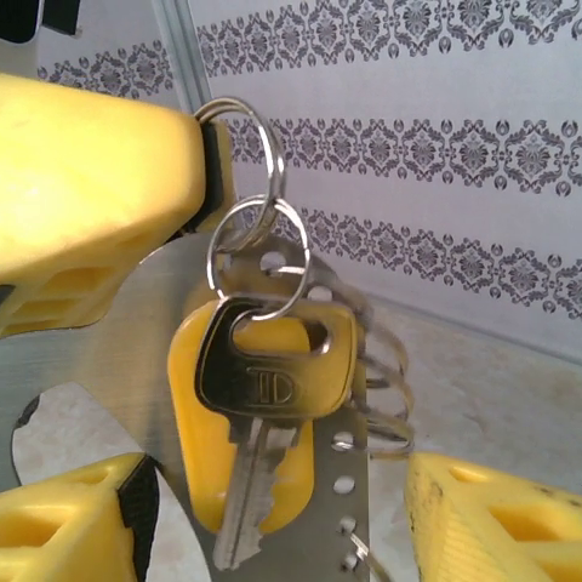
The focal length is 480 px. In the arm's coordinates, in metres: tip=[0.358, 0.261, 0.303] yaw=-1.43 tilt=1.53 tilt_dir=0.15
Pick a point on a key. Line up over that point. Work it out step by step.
Key: pixel (277, 370)
Spot straight below the gripper: (281, 476)
Error right in the image ~ 0.004 m
Error up in the image ~ -0.002 m
Image right, in the arm's axes = (cos(yaw), sin(yaw)) = (cos(-1.43), sin(-1.43)) = (0.140, -0.990)
Image up, in the arm's axes = (-sin(yaw), cos(yaw)) = (0.990, 0.140)
Move = error right * image right + error up * image up = 0.004 * (0.140, -0.990) + (-0.002) * (0.990, 0.140) = (-0.001, -0.004) m
New position = tip + move = (0.358, 0.261) + (-0.001, -0.004) = (0.357, 0.257) m
Distance to move = sqrt((-0.001)**2 + (-0.004)**2) = 0.004 m
Lined up to begin with (within 0.02 m)? 0.004 < 0.02, so yes
